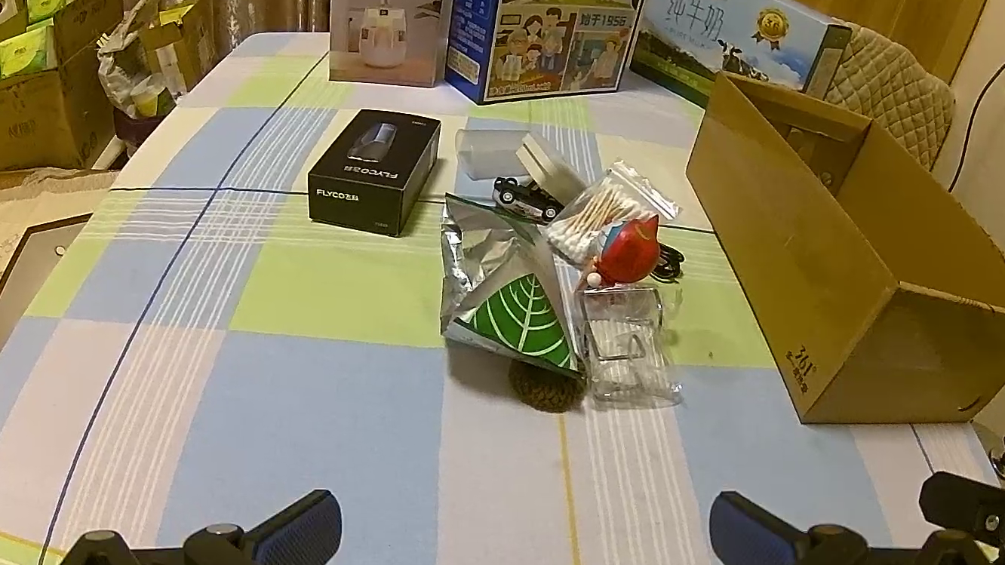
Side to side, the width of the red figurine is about 0.04 m.
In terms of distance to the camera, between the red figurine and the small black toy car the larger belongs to the small black toy car.
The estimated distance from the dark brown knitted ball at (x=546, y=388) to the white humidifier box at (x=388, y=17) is 0.48 m.
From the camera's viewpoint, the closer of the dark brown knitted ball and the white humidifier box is the dark brown knitted ball.
